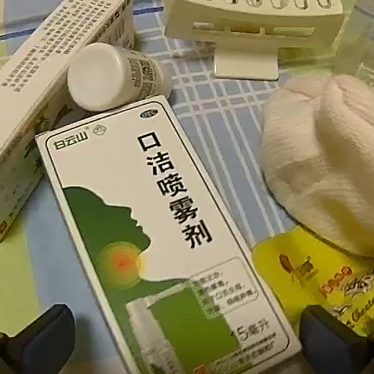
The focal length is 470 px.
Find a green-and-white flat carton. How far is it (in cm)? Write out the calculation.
Pixel: (163, 241)
Endpoints: (90, 285), (228, 215)
Apparent size = √((228 − 90)² + (285 − 215)²) = 155 px
True size ≈ 4.5 cm
Distance from the camera = focal length × true size ÷ apparent size = 470 × 4.5 ÷ 155 = 13.6 cm
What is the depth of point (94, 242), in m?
0.13
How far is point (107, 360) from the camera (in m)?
0.15
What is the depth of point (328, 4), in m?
0.17
